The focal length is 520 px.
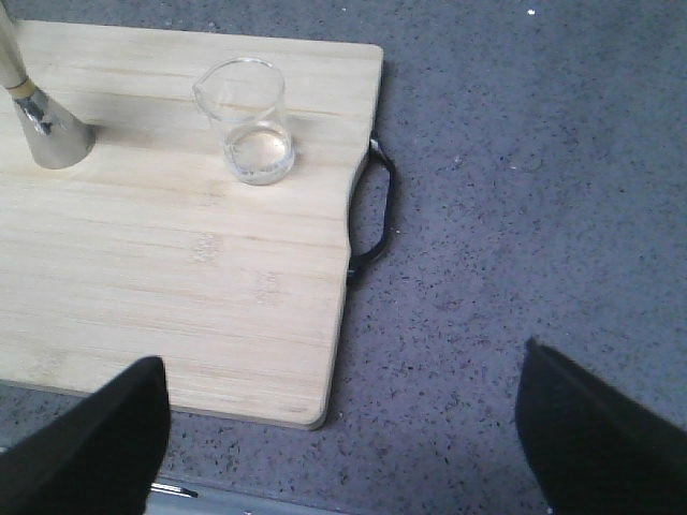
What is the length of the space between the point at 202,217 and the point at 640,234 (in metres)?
0.27

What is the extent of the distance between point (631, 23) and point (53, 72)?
445 mm

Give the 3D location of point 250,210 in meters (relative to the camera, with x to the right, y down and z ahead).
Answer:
(-0.059, -0.022, 0.321)

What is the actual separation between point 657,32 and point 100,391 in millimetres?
469

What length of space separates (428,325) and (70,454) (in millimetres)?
238

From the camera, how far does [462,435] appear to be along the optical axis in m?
0.27

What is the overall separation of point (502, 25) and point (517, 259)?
0.21 meters

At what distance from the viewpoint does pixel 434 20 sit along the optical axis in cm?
43.1

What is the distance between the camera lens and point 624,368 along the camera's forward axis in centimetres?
28.1

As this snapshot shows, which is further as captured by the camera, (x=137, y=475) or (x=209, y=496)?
(x=209, y=496)

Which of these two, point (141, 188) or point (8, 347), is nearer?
point (8, 347)

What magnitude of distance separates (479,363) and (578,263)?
89 mm

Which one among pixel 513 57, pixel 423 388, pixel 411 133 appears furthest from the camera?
pixel 513 57

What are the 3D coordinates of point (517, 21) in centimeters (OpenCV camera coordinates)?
(13.7, -18.0, 42.6)

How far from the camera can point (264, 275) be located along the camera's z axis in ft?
0.98

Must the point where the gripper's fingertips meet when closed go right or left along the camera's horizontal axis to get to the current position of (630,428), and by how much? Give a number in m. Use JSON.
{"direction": "right", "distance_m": 0.043}

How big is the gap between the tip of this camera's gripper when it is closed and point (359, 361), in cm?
17.4

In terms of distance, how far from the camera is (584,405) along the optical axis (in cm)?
9.0

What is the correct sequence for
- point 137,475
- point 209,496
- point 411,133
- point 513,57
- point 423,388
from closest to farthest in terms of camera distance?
point 137,475 < point 209,496 < point 423,388 < point 411,133 < point 513,57

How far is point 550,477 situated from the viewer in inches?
4.08

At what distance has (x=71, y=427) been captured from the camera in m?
0.08

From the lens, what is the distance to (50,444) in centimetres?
7.9

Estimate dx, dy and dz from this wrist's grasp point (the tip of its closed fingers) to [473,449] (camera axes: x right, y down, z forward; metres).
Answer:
(0.062, 0.069, 0.146)

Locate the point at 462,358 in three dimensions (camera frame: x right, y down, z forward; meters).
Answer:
(0.062, 0.062, 0.287)

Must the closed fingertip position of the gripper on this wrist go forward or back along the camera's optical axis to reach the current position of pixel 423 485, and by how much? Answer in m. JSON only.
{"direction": "forward", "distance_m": 0.139}

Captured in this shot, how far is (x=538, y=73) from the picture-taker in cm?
39.6

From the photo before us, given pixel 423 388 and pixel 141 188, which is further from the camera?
pixel 141 188
